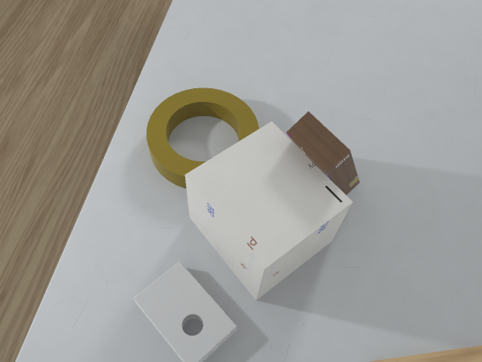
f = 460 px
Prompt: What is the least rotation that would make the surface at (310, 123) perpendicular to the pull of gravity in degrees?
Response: 26

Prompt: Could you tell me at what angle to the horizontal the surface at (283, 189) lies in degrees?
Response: 0

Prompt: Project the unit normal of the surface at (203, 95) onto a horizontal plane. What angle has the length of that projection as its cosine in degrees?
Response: 90

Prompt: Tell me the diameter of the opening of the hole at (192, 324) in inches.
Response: 0.7

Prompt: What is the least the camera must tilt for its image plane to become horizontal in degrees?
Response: 31

